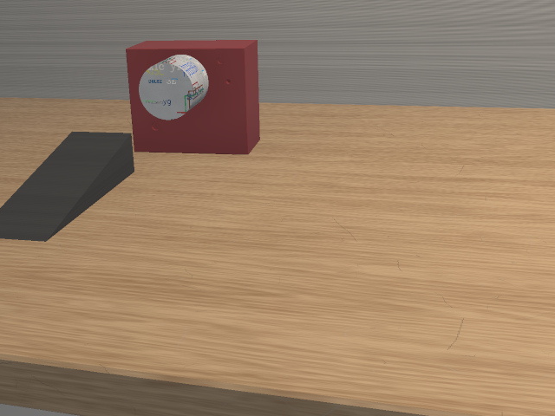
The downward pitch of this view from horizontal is 20 deg.
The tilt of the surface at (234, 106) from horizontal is 90 deg.
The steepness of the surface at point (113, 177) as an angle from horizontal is 90 deg.
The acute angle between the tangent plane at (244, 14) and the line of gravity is 0 deg.
